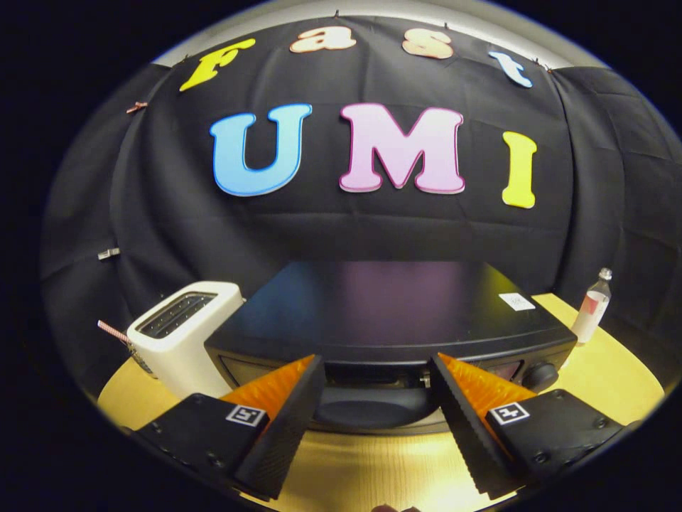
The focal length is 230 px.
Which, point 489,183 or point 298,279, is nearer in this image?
point 298,279

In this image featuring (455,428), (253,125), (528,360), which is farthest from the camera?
(253,125)

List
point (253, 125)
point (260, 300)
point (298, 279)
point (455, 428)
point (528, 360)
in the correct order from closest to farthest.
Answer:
point (455, 428) < point (528, 360) < point (260, 300) < point (298, 279) < point (253, 125)

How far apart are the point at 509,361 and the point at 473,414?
0.10 m

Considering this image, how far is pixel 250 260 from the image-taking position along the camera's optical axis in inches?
26.10

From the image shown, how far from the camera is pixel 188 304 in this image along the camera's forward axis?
288 mm

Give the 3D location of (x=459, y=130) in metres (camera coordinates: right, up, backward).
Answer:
(0.343, 0.452, -0.547)

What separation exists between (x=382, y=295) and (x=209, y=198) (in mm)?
633

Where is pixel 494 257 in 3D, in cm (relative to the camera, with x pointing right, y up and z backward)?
(50.6, 0.1, -65.2)

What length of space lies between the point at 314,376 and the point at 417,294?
0.15m

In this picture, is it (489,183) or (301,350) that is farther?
(489,183)

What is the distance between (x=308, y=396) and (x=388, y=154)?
644mm

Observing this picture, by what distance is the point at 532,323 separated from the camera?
14.5 cm

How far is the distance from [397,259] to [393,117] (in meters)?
0.48

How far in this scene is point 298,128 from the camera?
0.56 meters

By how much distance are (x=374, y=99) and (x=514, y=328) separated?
716 millimetres

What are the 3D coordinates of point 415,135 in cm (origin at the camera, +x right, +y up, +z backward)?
(19.9, 40.1, -56.0)

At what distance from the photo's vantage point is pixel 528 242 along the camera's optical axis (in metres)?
0.64

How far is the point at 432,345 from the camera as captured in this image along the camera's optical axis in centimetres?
14.5

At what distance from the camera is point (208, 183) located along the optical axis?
1.963 ft

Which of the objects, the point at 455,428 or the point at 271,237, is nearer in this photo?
the point at 455,428

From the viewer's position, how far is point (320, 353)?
14.8cm

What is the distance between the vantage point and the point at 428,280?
10.45 inches
